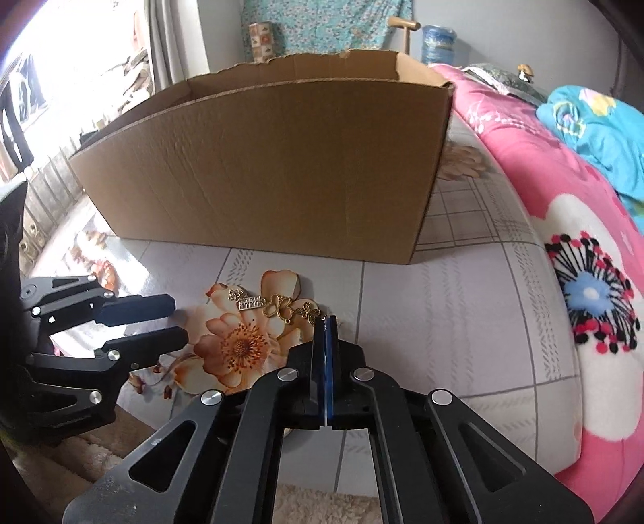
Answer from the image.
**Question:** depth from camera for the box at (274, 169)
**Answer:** 10.4 cm

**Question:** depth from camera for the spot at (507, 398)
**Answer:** 8.0 cm

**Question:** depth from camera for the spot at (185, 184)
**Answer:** 11.9 cm

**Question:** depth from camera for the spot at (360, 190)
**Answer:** 10.8 cm

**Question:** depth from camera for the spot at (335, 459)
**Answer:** 8.7 cm

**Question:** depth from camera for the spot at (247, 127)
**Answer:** 8.7 cm

